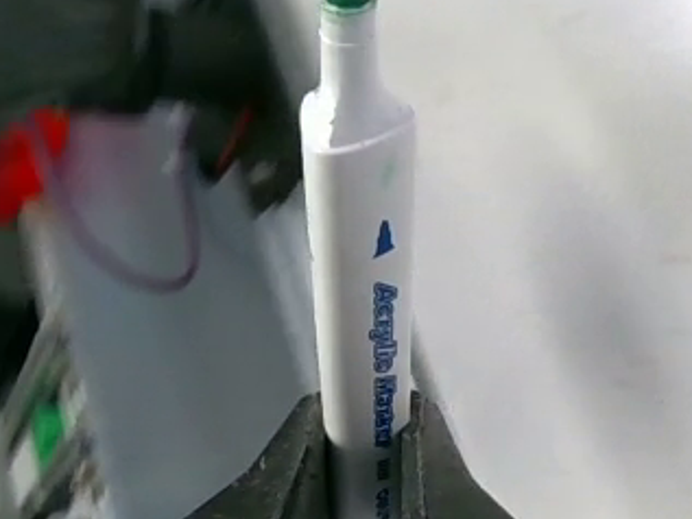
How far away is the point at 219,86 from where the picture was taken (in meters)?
0.539

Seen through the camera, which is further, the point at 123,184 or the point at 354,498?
the point at 123,184

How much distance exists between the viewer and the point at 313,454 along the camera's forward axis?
0.117 metres

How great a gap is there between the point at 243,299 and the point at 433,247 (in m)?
0.203

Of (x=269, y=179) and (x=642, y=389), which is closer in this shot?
(x=642, y=389)

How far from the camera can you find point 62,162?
898 millimetres

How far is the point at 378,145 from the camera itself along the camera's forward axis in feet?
0.289

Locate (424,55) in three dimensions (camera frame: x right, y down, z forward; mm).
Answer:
(39, -100, 426)

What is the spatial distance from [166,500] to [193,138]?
12.23 inches

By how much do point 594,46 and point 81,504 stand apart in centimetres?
77.2

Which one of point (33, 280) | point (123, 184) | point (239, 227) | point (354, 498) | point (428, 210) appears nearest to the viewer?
point (354, 498)

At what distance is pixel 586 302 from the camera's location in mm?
345

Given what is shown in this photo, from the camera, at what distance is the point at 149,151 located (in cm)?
71.0

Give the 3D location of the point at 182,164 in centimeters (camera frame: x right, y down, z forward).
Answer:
(-12.1, -7.0, 65.3)

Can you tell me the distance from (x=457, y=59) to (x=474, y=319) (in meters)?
0.122

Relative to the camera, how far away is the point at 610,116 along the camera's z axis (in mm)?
333

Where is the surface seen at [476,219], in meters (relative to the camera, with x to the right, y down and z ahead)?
(0.061, -0.018, 0.399)

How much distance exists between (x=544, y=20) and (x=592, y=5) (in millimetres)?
26

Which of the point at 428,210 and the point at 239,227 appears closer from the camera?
the point at 428,210

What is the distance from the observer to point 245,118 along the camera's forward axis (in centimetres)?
55.3

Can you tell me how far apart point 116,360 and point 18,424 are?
13.46 inches

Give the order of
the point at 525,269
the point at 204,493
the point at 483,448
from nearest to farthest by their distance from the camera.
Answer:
the point at 525,269
the point at 483,448
the point at 204,493

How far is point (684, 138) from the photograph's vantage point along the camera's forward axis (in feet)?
1.003
